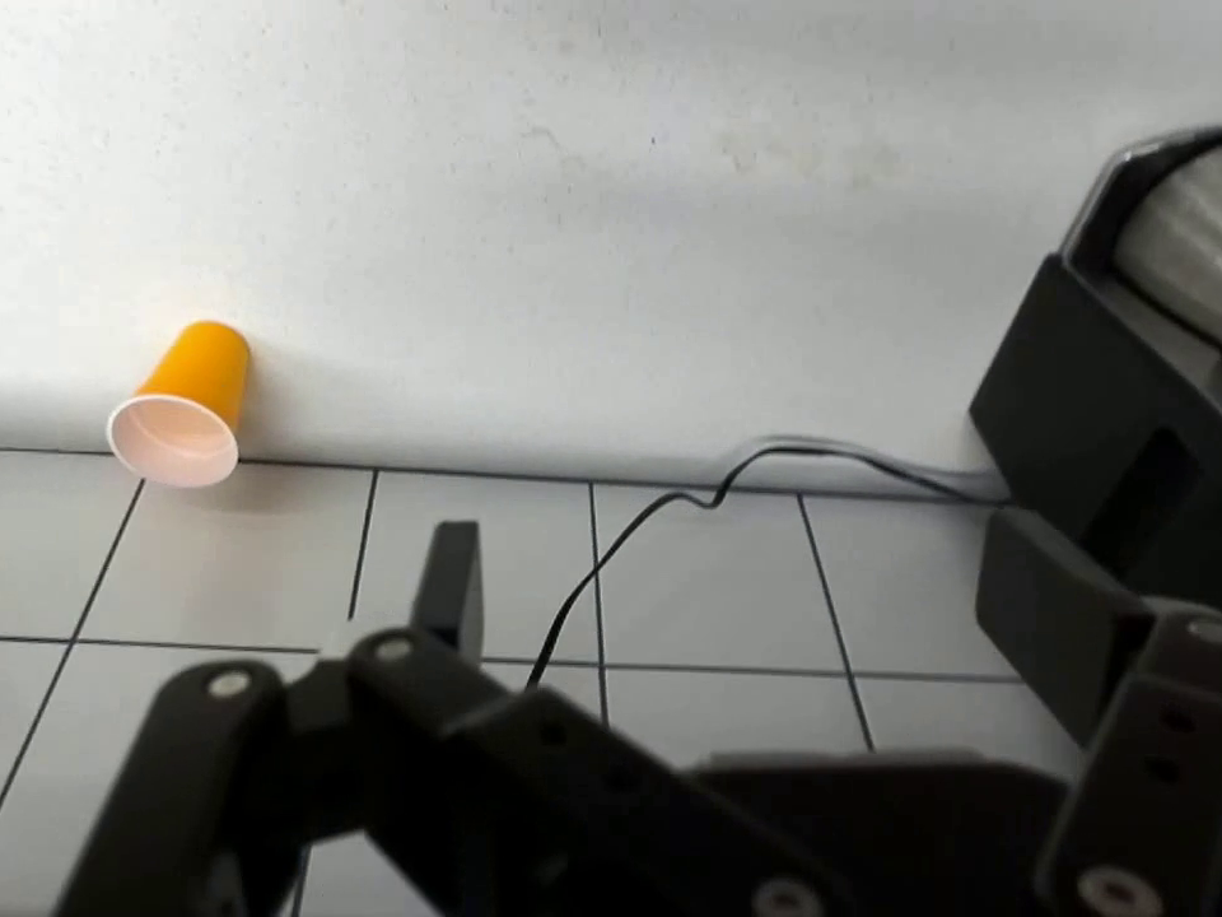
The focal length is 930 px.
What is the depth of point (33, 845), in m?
0.588
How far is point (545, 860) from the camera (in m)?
0.084
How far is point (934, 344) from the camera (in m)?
0.776
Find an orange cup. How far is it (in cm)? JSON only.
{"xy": [171, 428], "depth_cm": 70.5}
